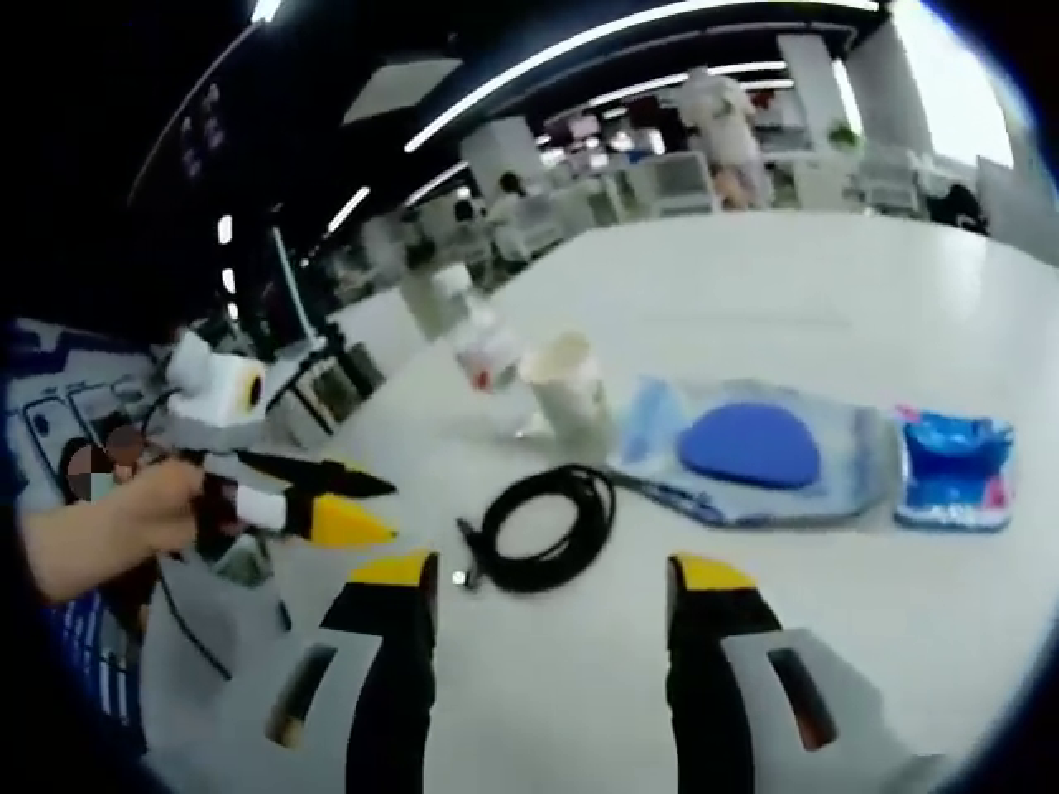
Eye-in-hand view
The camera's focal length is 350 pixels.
Q1. Let me know the depth of the cup. Roughly is fine.
A1. 274 millimeters or so.

Q2. How far is it from the blue disc at (745,442) over to the cup at (560,396)? Roughly is fine.
A2. It's about 147 millimeters.

Q3. The cup — how wide is it in reality? Roughly is fine.
A3. My estimate is 55 millimeters.

